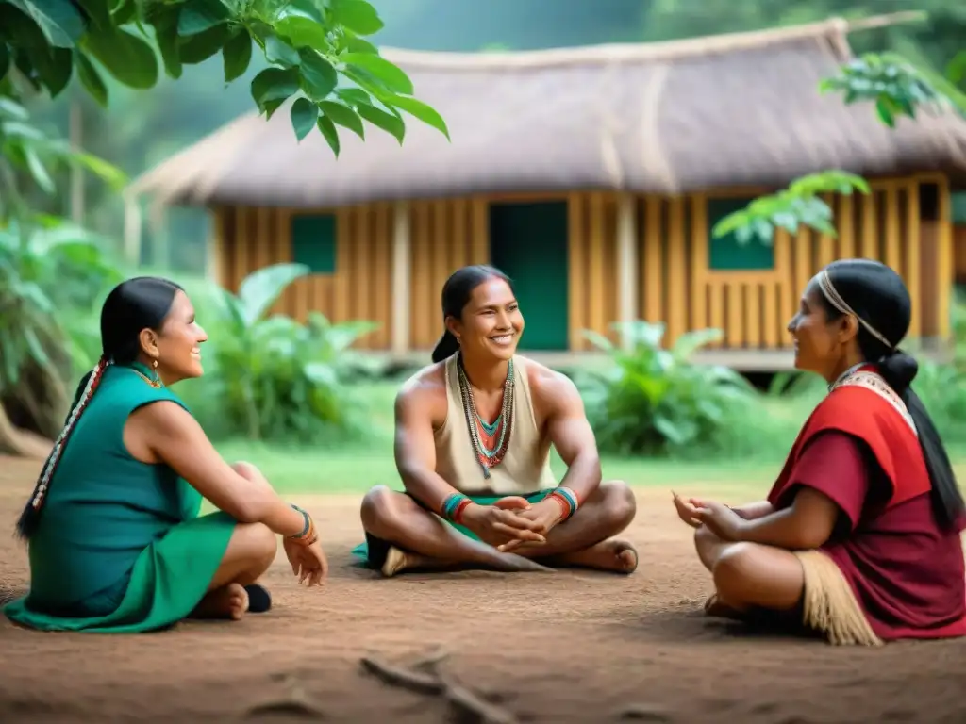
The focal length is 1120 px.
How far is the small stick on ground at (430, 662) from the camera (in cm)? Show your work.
Endpoints: (439, 645), (423, 672)
Real size: about 7.3 cm
Apparent size = sqrt((439 - 423)^2 + (672 - 645)^2) = 31 px
Distance = focal length * real size / apparent size = 1120 * 7.3 / 31 = 263.7 cm
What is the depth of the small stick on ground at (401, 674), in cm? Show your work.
Endpoints: (360, 664), (444, 688)
Real size: about 19.8 cm
Apparent size = sqrt((444 - 360)^2 + (688 - 664)^2) = 87 px
Distance = focal length * real size / apparent size = 1120 * 19.8 / 87 = 254.9 cm
